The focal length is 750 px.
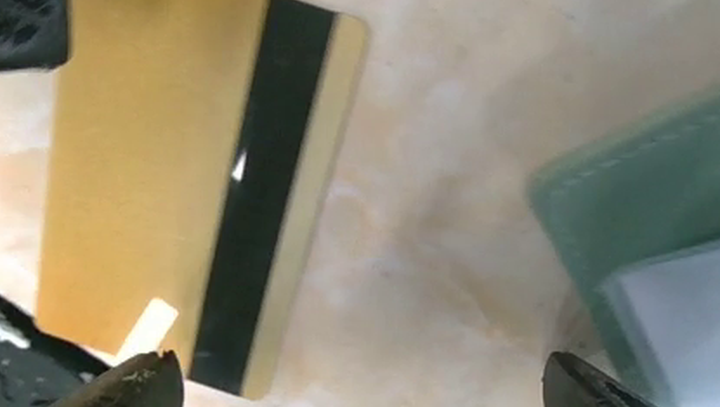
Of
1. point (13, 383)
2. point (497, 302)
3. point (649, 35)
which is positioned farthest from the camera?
point (13, 383)

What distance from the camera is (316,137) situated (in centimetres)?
14.0

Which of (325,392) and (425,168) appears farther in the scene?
(325,392)

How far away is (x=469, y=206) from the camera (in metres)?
0.141

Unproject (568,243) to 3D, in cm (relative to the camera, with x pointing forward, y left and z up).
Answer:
(14.0, -3.9, -0.8)

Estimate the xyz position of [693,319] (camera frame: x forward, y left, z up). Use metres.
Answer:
(0.126, -0.057, -0.020)

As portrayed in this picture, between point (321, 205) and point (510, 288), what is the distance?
4.0 cm

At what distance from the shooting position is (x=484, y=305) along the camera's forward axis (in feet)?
0.484

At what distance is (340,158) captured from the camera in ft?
0.463

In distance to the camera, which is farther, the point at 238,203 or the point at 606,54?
the point at 238,203

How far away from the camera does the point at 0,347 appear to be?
0.168 metres

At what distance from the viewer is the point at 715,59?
0.125 meters

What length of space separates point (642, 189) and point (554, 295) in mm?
27

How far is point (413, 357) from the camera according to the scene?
0.155 meters

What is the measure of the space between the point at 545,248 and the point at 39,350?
0.371ft

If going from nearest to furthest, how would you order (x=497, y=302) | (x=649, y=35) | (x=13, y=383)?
(x=649, y=35), (x=497, y=302), (x=13, y=383)

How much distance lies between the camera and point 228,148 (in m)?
0.144

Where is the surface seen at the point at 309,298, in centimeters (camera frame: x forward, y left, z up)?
(15.3, 1.0, -2.0)

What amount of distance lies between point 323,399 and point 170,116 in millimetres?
68

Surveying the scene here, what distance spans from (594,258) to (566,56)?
0.124ft

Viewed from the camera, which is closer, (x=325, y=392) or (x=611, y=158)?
(x=611, y=158)

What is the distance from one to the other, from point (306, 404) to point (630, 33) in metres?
0.099

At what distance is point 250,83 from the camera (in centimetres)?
13.9
